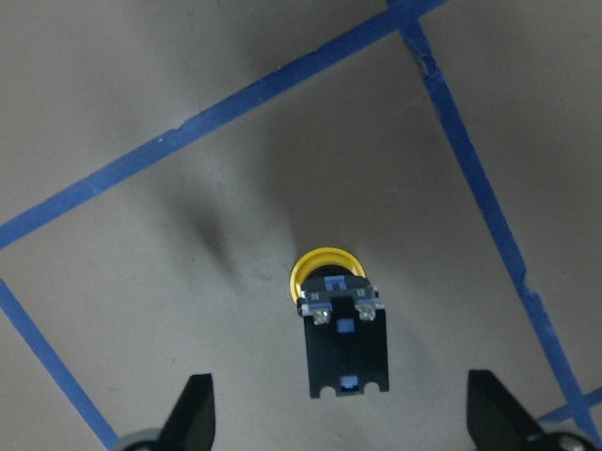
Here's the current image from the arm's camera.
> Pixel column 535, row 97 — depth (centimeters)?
I'd estimate 21.0 cm.
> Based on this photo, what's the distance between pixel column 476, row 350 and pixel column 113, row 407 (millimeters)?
Around 199 mm.
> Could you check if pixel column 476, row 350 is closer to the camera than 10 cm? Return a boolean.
false
